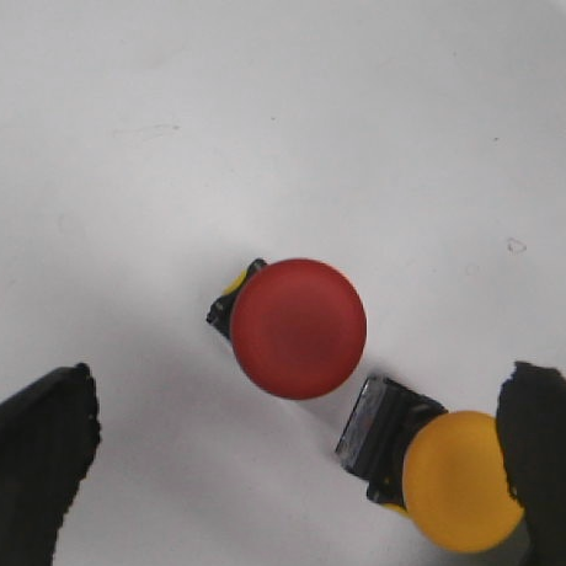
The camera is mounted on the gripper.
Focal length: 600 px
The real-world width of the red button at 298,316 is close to 38 mm.
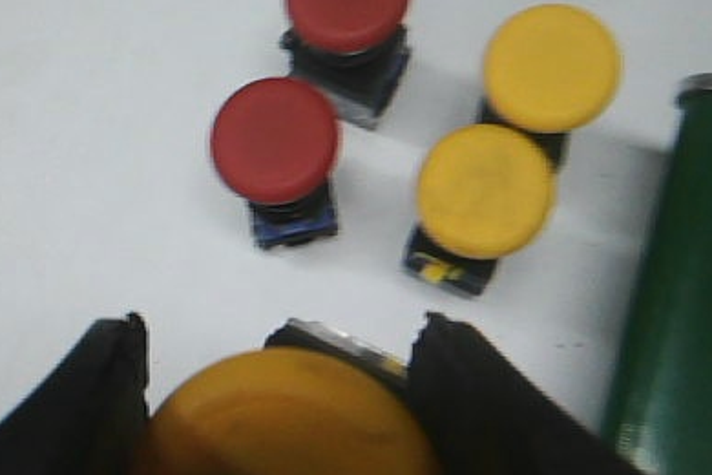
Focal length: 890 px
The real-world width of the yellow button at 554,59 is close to 37 mm.
